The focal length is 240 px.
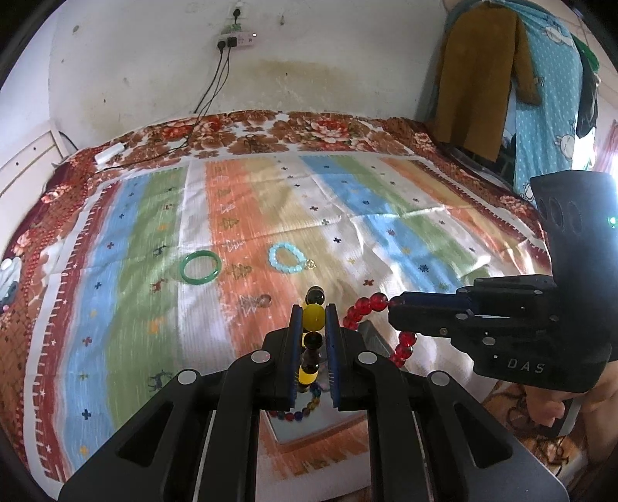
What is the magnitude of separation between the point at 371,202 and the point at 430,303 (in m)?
0.482

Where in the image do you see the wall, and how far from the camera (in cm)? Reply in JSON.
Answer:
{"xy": [328, 69], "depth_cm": 89.7}

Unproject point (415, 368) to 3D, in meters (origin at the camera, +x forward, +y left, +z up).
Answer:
(0.261, -0.132, -0.147)

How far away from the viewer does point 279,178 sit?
0.623m

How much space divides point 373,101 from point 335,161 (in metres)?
0.648

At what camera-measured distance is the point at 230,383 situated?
64 mm

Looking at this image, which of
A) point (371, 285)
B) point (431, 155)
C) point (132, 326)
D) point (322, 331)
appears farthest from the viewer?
point (431, 155)

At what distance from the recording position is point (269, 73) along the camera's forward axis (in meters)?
0.832

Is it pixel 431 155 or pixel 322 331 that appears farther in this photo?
pixel 431 155

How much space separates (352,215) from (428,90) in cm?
127.8

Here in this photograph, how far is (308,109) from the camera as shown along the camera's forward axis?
40.25 inches

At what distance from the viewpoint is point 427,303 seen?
0.137 metres

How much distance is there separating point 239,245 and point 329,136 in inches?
29.87

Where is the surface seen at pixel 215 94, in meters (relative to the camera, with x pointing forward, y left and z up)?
(0.812, 0.435, 0.714)

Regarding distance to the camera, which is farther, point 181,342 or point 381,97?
point 381,97

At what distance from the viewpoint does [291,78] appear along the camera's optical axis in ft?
2.884

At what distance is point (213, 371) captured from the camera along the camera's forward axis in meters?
0.243

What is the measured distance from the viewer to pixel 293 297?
348 millimetres
